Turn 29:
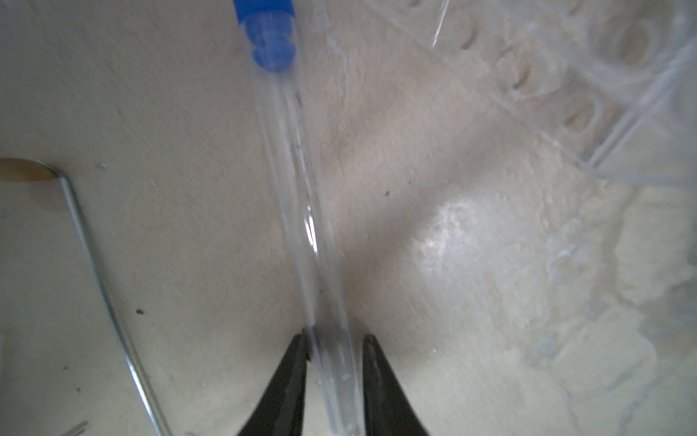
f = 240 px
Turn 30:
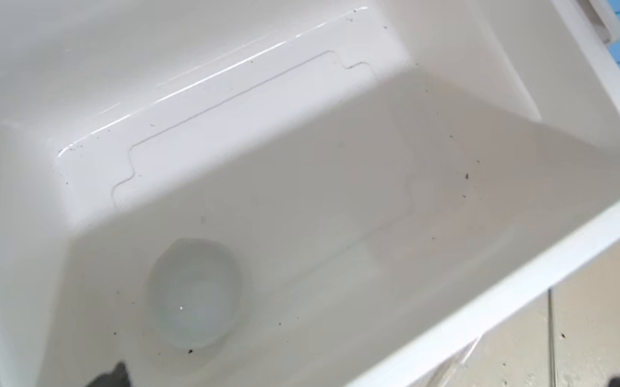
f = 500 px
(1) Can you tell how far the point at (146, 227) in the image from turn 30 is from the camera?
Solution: about 37.6 centimeters
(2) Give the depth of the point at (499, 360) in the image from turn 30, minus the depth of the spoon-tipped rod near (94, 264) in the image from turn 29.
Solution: 27.7 centimeters
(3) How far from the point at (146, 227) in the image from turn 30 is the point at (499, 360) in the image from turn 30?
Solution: about 27.1 centimeters
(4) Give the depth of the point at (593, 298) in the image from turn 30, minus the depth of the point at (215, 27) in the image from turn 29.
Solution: 30.4 centimeters
